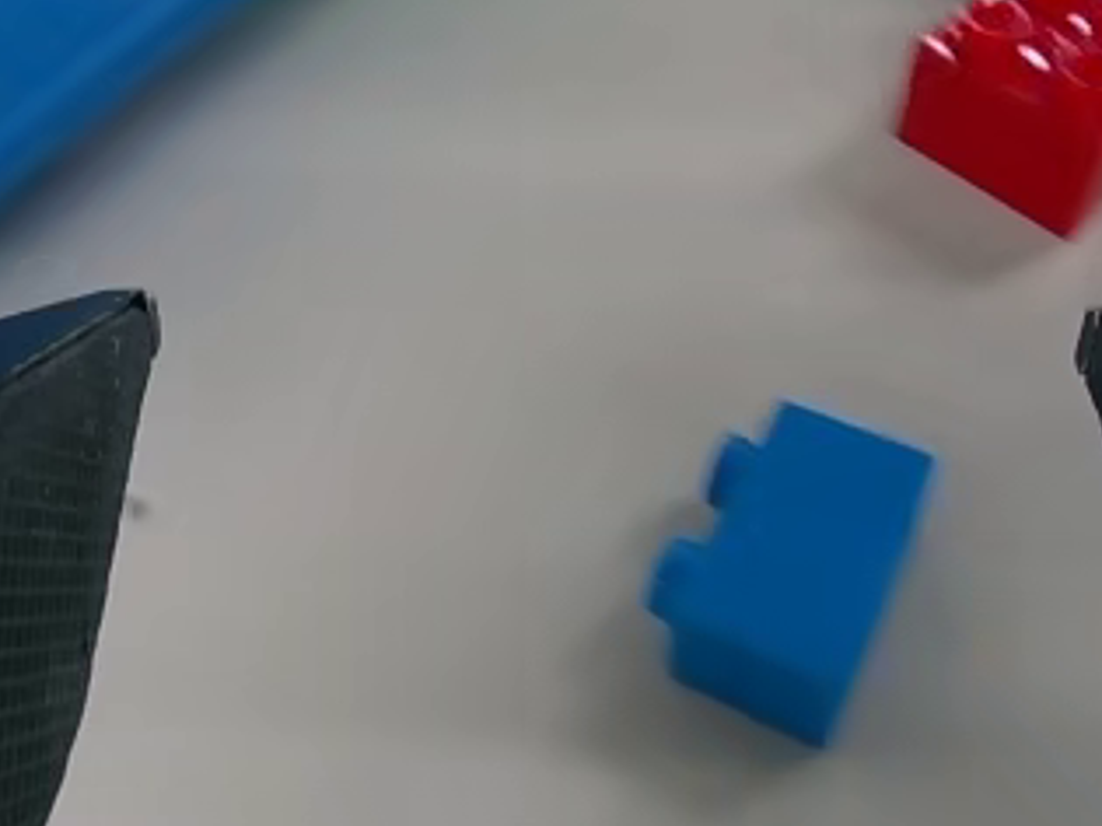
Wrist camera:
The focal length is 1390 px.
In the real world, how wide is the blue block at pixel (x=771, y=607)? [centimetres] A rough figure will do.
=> ~2 centimetres
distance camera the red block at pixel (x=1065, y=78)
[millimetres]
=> ~198 millimetres
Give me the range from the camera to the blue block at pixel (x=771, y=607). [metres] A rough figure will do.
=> ~0.15 metres
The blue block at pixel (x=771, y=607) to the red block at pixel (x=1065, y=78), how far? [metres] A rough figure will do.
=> ~0.10 metres
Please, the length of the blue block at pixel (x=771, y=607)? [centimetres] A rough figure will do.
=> ~3 centimetres
